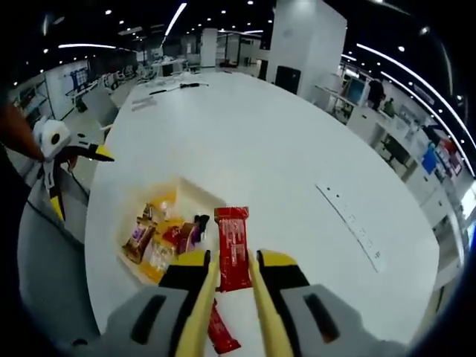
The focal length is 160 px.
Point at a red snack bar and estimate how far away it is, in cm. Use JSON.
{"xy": [233, 245], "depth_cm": 13.2}
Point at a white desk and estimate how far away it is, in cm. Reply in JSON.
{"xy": [297, 149], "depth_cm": 47.6}
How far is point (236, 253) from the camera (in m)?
0.127
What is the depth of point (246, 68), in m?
4.822
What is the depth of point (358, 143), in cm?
59.7
